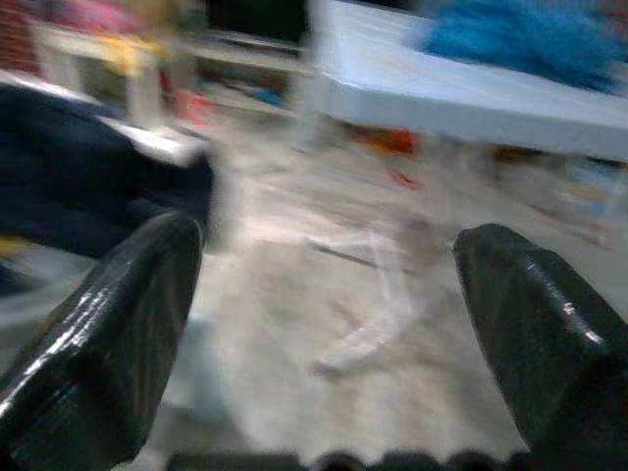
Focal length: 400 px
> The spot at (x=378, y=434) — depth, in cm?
approximately 87.9 centimeters
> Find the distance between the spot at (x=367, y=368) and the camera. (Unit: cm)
approximately 102.0 centimeters
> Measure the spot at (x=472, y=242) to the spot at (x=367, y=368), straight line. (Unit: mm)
approximately 990 millimeters
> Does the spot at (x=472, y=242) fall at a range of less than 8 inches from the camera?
yes
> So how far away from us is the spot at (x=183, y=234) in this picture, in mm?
approximately 86 millimeters
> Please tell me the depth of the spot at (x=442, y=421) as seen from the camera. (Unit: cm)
approximately 92.4 centimeters
